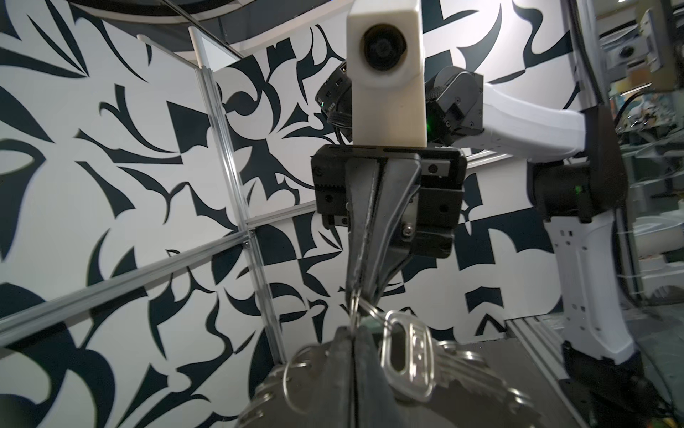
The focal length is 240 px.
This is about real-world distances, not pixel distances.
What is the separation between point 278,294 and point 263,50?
753 mm

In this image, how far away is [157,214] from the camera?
55.1cm

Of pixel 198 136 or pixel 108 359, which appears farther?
pixel 198 136

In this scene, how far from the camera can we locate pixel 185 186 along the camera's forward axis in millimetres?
637

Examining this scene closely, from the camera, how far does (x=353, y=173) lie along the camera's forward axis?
0.450 feet

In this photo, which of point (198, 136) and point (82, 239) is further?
point (198, 136)

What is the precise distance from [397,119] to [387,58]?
4.1 centimetres

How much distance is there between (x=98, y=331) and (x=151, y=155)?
0.35 metres

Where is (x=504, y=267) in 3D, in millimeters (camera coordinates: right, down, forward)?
(435, 168, 677)

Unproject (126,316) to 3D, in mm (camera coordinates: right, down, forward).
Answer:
(-432, 202, 459)

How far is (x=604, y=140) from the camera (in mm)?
312

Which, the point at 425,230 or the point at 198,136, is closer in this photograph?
the point at 425,230

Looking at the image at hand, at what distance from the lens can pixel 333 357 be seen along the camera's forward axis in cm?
7.6

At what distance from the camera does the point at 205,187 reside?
0.70 meters

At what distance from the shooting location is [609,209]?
324 mm

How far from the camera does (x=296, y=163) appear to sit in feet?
2.52

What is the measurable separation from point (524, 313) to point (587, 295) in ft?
1.33

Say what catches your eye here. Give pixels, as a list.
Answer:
- split ring [371, 307]
